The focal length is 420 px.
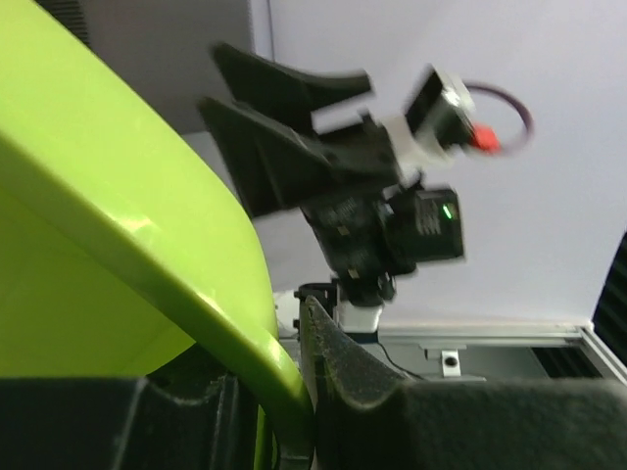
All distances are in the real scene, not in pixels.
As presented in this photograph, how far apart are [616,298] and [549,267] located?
255.6 cm

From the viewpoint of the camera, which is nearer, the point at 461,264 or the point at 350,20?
the point at 350,20

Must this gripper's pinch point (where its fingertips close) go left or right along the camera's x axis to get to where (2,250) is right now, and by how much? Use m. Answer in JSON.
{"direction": "left", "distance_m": 0.099}

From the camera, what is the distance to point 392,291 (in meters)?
0.427

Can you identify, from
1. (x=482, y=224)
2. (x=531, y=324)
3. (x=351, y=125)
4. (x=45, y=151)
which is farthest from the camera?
(x=531, y=324)

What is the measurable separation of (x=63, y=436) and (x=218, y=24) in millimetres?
549

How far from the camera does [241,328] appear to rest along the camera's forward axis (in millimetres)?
78

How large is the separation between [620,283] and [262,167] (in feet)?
11.075

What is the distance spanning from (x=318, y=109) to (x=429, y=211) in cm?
12.0

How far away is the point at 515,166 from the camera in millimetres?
809

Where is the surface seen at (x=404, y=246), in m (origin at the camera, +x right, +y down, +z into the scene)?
(0.075, 0.010, 0.358)

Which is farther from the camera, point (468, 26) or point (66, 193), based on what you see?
point (468, 26)

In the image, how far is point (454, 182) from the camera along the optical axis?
0.825 meters

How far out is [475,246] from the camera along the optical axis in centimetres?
88.5

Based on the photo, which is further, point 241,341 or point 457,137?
point 457,137

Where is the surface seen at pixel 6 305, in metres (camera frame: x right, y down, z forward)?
(-0.115, 0.027, 0.150)

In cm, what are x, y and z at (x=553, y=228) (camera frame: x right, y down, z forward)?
(47.2, -1.2, 86.2)

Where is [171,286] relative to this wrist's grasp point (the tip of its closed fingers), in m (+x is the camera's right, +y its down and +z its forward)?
(-0.013, -0.010, -0.077)

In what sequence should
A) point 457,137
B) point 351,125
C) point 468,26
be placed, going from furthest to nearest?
point 468,26
point 351,125
point 457,137

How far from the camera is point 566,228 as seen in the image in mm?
858

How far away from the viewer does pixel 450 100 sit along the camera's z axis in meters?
0.292

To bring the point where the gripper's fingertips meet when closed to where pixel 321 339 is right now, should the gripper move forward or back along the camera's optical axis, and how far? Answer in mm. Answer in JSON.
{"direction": "back", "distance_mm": 56}

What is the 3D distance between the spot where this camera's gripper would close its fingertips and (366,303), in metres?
0.290

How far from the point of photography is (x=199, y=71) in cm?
52.9

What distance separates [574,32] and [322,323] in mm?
808

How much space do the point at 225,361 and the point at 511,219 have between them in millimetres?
882

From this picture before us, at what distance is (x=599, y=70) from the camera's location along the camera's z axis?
0.727 m
